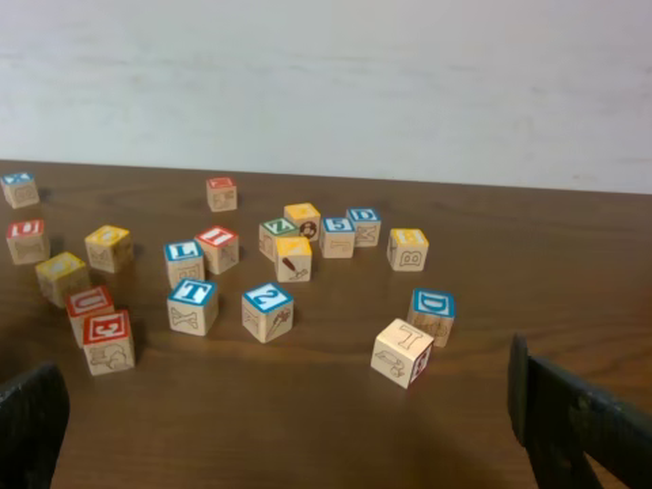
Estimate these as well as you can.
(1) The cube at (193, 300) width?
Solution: 3.8 cm
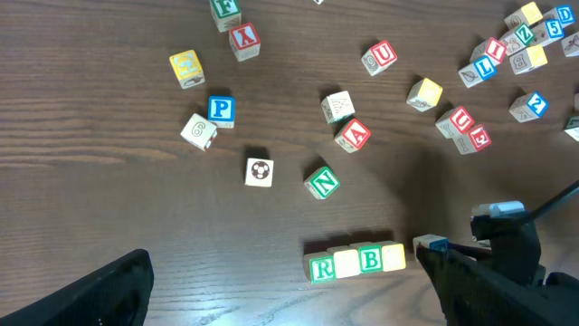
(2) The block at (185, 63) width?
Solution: 3.0 cm
